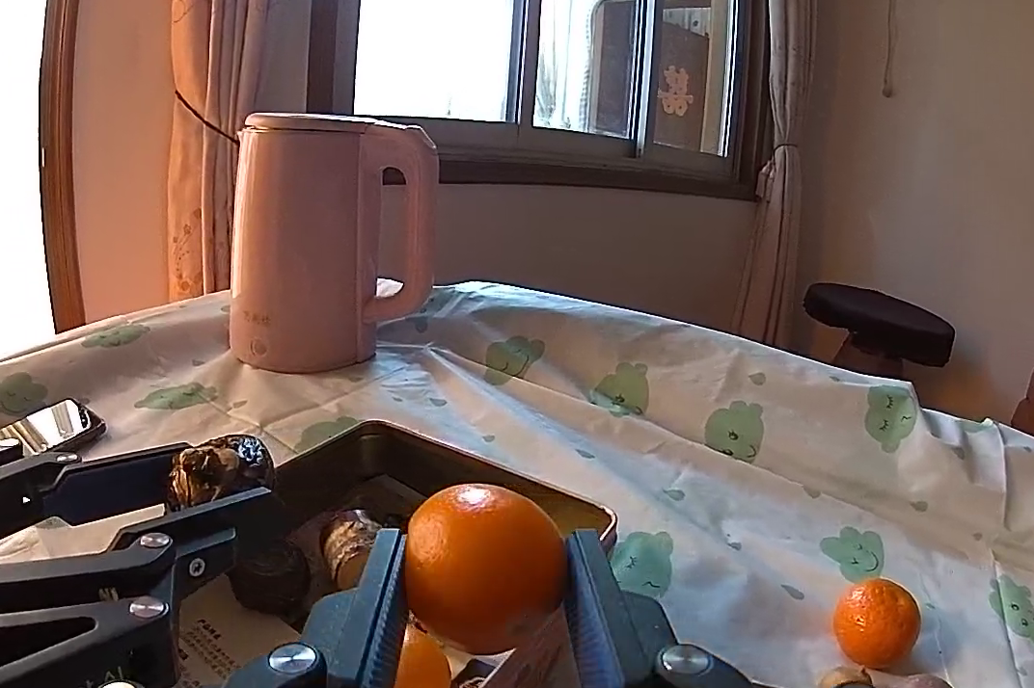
Query: If held right in front of the wrist camera, which would block less of the view, the pink jug at pixel x=306, y=308 or the large orange at pixel x=482, y=547?
Result: the large orange
Query: Does a tool sliding straight from the pink jug at pixel x=306, y=308 to the phone at pixel x=65, y=426 move toward the image's right edge?
Result: no
Query: Suppose the smooth orange at pixel x=873, y=613 and the pink jug at pixel x=306, y=308 traded spots. Would the smooth orange at pixel x=873, y=613 then be nearer the camera than the pink jug at pixel x=306, y=308?
Result: no
Query: If the smooth orange at pixel x=873, y=613 rested centered on top of the pink jug at pixel x=306, y=308, would it hide the pink jug at pixel x=306, y=308 from a camera looking straight down?
Result: no
Query: To focus on the smooth orange at pixel x=873, y=613 instead of the large orange at pixel x=482, y=547, should a photographer set the lens nearer or farther?
Result: farther
Query: Suppose someone exchanges the positions of the pink jug at pixel x=306, y=308 and the large orange at pixel x=482, y=547; where would the pink jug at pixel x=306, y=308 sit relative to the large orange at pixel x=482, y=547 in the photo, left or right?
Result: right
